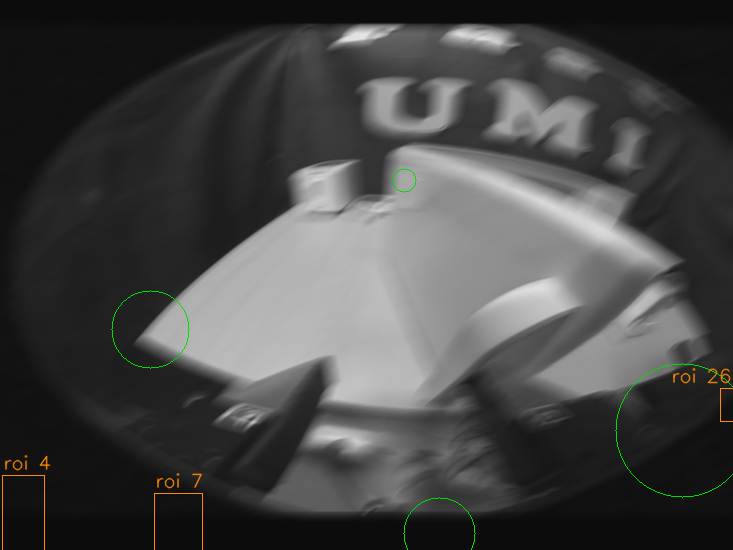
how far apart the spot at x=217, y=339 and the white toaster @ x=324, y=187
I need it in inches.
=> About 19.8 inches
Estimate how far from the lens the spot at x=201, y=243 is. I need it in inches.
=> About 24.8 inches
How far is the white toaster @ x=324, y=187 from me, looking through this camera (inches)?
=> About 24.9 inches
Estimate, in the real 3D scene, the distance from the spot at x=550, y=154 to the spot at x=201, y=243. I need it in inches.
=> About 44.5 inches
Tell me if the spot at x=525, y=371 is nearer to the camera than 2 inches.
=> No
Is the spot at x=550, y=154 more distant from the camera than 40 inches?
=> No
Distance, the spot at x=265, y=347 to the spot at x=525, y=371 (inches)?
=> About 10.9 inches
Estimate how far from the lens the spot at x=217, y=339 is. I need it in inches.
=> About 11.5 inches
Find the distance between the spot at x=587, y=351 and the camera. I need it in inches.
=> About 9.7 inches
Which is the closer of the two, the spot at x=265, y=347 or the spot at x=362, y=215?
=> The spot at x=265, y=347
